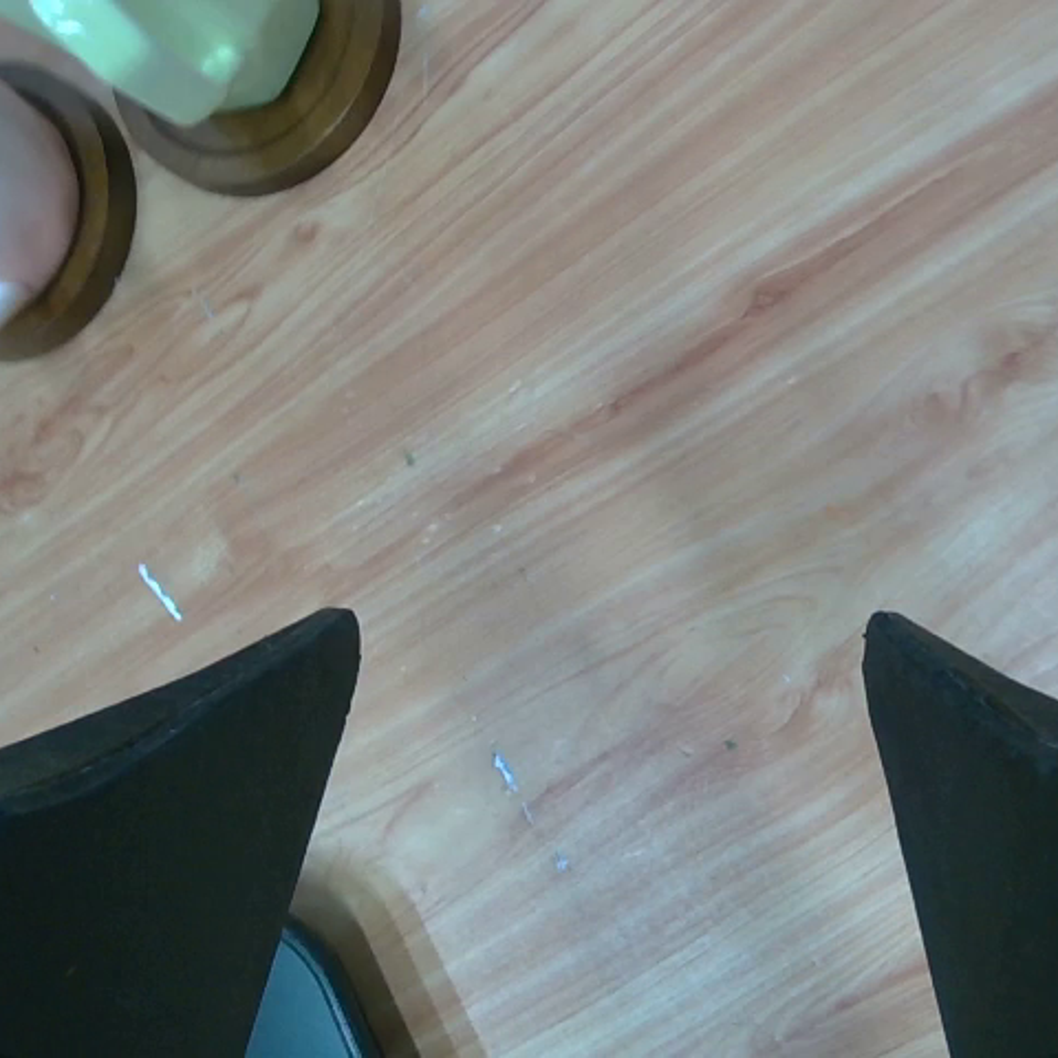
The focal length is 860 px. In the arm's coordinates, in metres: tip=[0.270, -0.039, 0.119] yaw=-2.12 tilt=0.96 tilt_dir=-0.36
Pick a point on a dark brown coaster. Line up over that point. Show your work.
Dark brown coaster: pixel (265, 148)
Spot straight below the gripper: (712, 616)
Offset right in the picture ~ -0.148 m
Offset up in the picture ~ 0.154 m
Picture right, in the arm's axes = (cos(yaw), sin(yaw)) = (cos(-2.12), sin(-2.12)) = (-0.522, -0.853)
Picture up, in the arm's axes = (-sin(yaw), cos(yaw)) = (0.853, -0.522)
Move = offset right * picture right + offset up * picture up = -0.148 * (-0.522, -0.853) + 0.154 * (0.853, -0.522) = (0.209, 0.046) m
Target = tip + move = (0.270, -0.039) + (0.209, 0.046) = (0.479, 0.007) m
Length of the move = sqrt(0.209**2 + 0.046**2) = 0.214 m
Lined up to begin with (within 0.02 m)? 0.214 >= 0.02, so no
